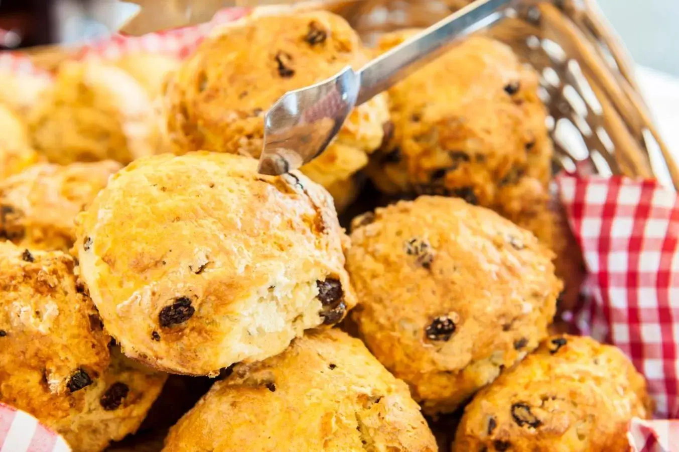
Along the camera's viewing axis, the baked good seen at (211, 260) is twenty-five centimetres out.
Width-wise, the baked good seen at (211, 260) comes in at seven centimetres.
